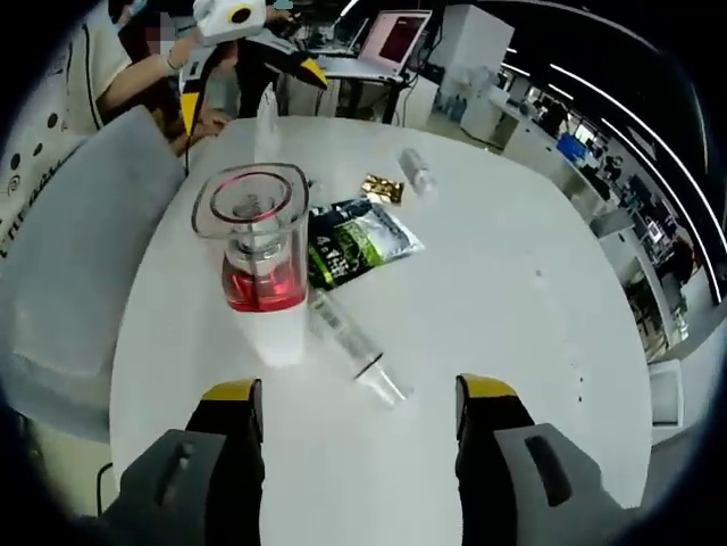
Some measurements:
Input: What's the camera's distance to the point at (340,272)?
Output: 257 millimetres.
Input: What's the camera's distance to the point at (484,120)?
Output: 2588 millimetres.
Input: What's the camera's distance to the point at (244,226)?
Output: 67 millimetres.
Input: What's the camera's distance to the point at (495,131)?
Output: 2690 millimetres.
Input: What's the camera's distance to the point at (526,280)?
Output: 315 millimetres.
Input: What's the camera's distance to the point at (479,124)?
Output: 2675 millimetres.
